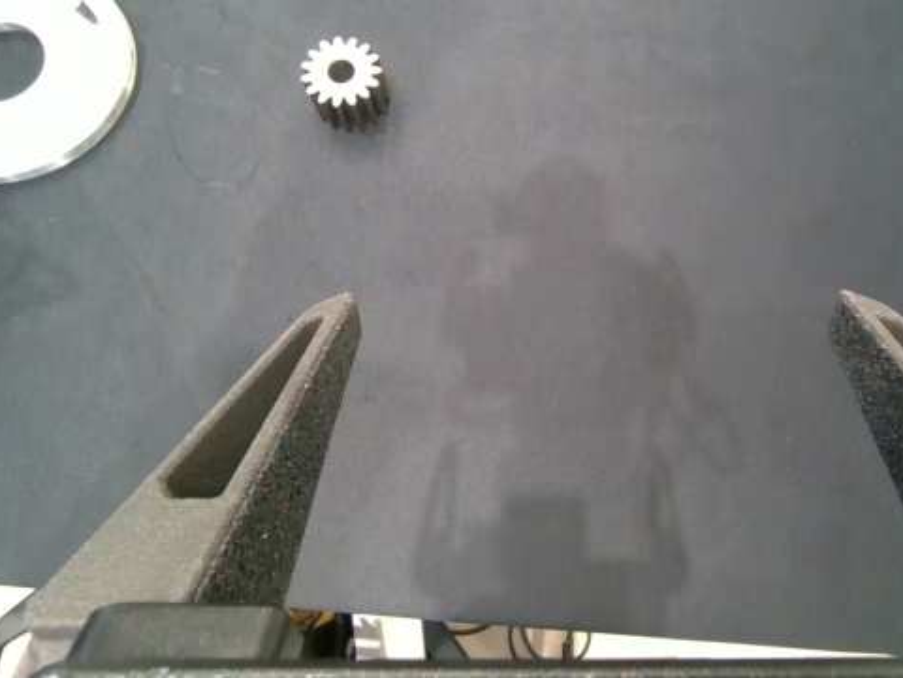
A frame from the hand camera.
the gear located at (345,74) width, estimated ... 4 centimetres.
